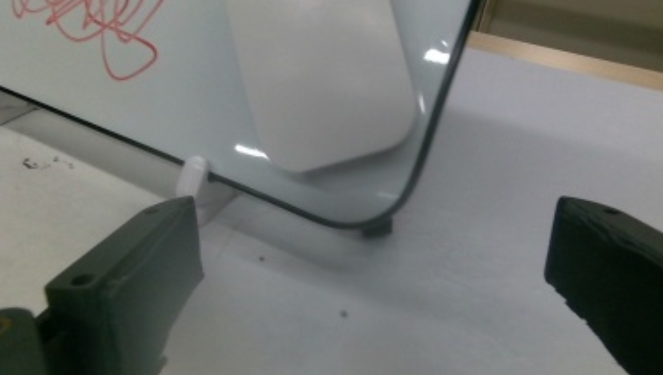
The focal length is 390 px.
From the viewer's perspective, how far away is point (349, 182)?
161 mm

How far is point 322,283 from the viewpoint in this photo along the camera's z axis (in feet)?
0.572

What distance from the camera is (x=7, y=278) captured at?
17.0 cm

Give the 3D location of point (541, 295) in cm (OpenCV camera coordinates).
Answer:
(9.5, 4.9, 17.3)

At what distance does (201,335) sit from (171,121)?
0.102 metres

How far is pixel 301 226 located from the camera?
0.197 m

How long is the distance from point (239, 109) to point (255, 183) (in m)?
0.035

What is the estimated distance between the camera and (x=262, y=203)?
0.208m

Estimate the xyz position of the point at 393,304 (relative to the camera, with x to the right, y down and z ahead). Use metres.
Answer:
(0.027, 0.051, 0.168)

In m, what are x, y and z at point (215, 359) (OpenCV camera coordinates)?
(-0.044, 0.066, 0.148)

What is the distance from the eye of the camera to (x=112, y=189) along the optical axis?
0.210m

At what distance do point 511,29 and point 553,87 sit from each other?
1232 mm

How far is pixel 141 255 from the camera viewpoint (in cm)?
6.9

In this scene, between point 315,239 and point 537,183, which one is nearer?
point 315,239

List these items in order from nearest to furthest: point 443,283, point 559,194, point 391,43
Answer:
point 391,43
point 443,283
point 559,194

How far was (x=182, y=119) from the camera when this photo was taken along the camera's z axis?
0.618 feet

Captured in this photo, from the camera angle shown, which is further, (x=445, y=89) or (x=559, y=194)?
(x=559, y=194)

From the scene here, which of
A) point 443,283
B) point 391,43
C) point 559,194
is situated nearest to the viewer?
point 391,43

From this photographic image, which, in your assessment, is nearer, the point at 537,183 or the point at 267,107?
the point at 267,107

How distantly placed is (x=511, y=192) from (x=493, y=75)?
0.468 feet

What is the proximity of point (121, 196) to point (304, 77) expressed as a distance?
0.415 ft

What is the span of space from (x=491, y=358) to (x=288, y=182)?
0.109 metres

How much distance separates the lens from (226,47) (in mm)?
181
